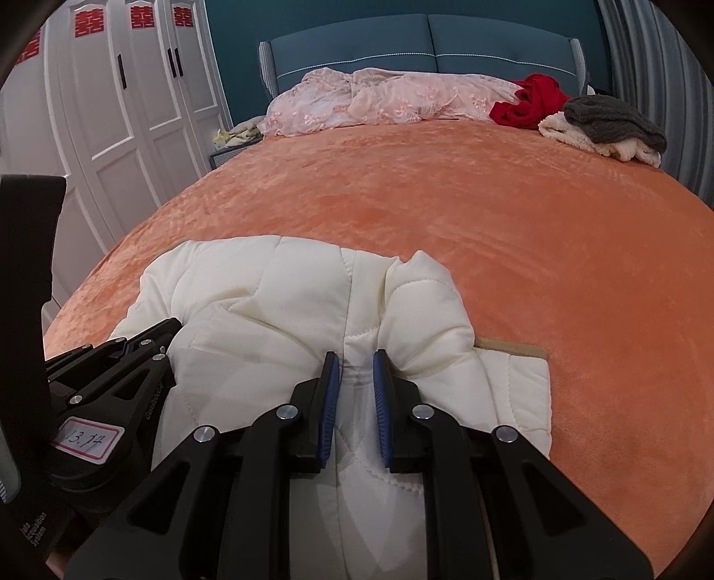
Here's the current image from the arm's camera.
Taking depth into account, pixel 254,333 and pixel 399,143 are 0.60 m apart.
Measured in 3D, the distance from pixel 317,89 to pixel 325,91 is 0.04 m.
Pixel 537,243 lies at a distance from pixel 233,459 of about 0.28 m.
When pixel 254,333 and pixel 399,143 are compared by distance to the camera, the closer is pixel 254,333.
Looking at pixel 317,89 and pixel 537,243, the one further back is pixel 317,89.
